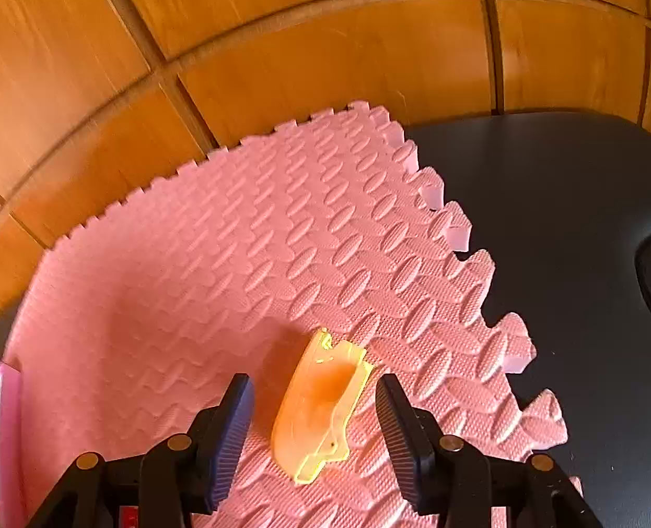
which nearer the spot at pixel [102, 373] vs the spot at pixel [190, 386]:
The spot at pixel [190, 386].
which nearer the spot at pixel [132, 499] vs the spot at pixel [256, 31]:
The spot at pixel [132, 499].
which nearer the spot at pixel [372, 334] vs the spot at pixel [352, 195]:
The spot at pixel [372, 334].
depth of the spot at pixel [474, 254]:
18 cm.
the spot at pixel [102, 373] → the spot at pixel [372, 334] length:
21 cm.
